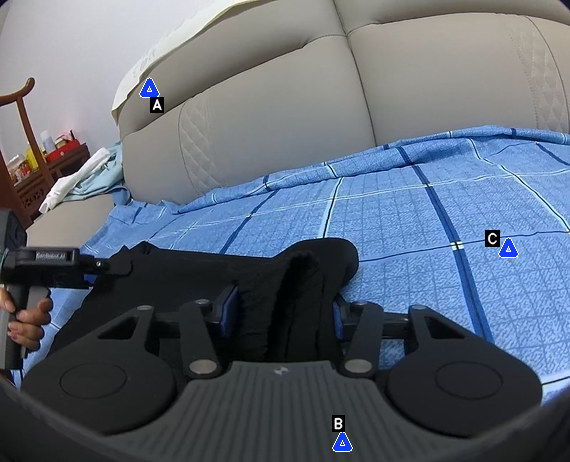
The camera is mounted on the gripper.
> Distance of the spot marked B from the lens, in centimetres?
roughly 3.4 centimeters
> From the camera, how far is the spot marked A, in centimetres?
roughly 54.1 centimeters
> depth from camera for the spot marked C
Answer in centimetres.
roughly 12.8 centimeters
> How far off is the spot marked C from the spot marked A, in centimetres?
roughly 72.7 centimeters
